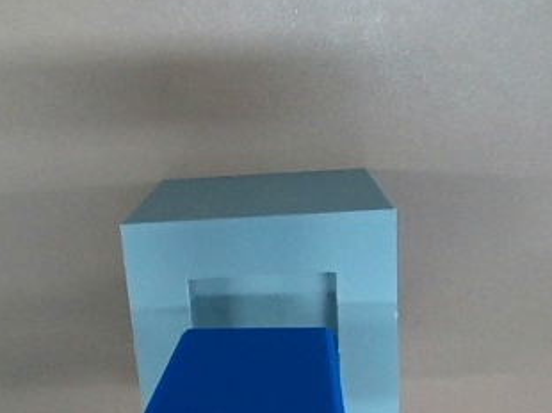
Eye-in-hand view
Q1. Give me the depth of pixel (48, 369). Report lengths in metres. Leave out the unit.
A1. 0.318

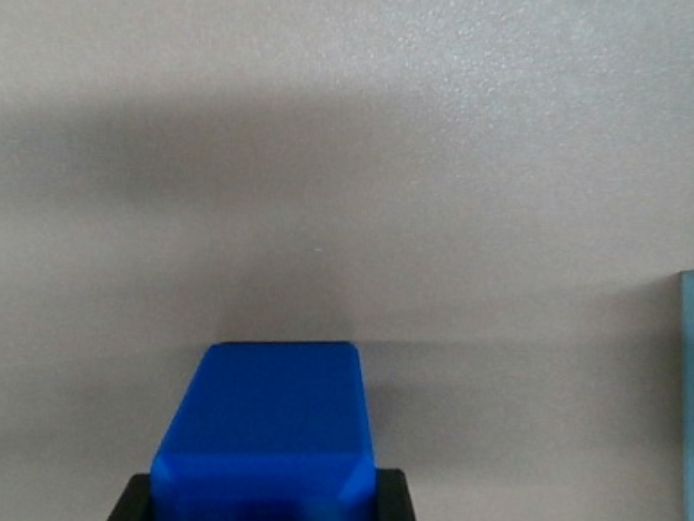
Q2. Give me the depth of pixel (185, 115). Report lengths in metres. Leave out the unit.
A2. 0.193

